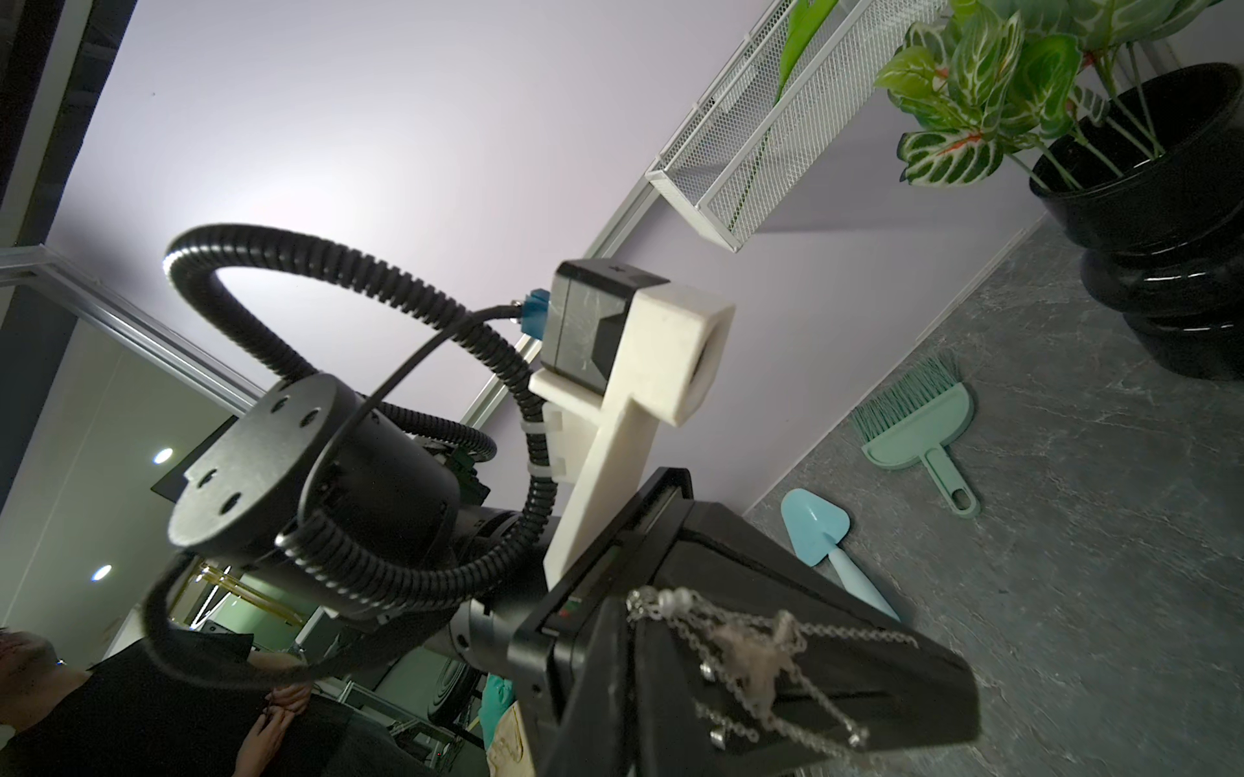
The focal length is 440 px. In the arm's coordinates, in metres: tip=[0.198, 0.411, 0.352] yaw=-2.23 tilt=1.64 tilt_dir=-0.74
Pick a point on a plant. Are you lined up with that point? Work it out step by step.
Plant: pixel (982, 74)
Spot straight below the gripper: (832, 762)
Gap right in the picture ≈ 0.251 m
Gap up in the picture ≈ 0.239 m
Picture right, in the arm's axes = (cos(yaw), sin(yaw)) = (cos(-2.23), sin(-2.23)) = (-0.612, -0.790)
Picture up, in the arm's axes = (-sin(yaw), cos(yaw)) = (0.790, -0.612)
Move = gap right × picture right + gap up × picture up = 0.251 × (-0.612, -0.790) + 0.239 × (0.790, -0.612) = (0.035, -0.345) m
New position = tip + move = (0.198, 0.411) + (0.035, -0.345) = (0.233, 0.066) m
Length of the move = √(0.035² + (-0.345)²) = 0.347 m
Lined up (within 0.02 m)? 0.347 ≥ 0.02, so no
